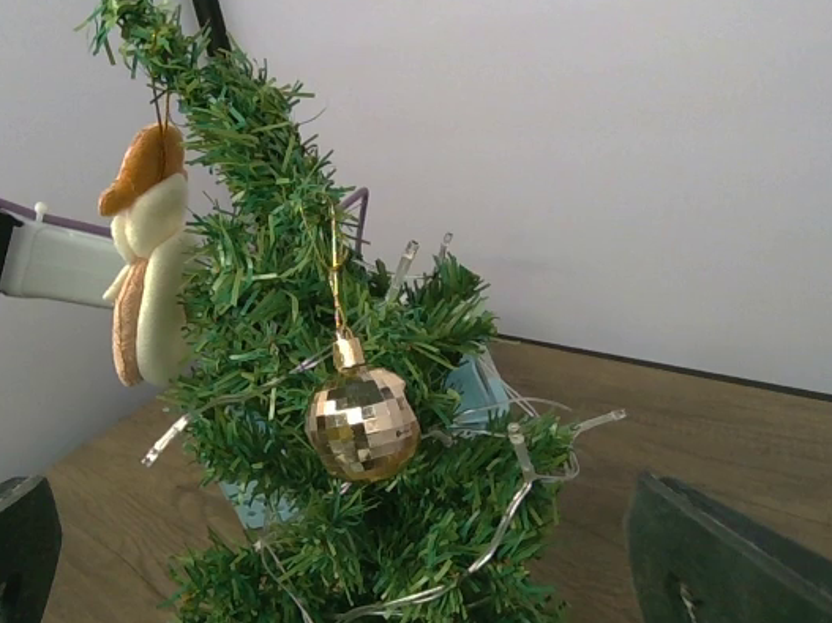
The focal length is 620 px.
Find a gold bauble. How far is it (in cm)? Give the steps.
Location: (362, 426)
Opposite edges: (342, 476), (386, 369)
Size in the image = √((386 - 342)² + (476 - 369)²) = 116 px
Physical size ≈ 3.6 cm
Depth = focal length × physical size / size in the image = 620 × 3.6 / 116 = 19.2 cm
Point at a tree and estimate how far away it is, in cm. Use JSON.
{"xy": [393, 537], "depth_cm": 24.3}
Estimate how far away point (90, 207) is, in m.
0.873
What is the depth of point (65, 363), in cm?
87.1
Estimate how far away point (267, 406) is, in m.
0.242
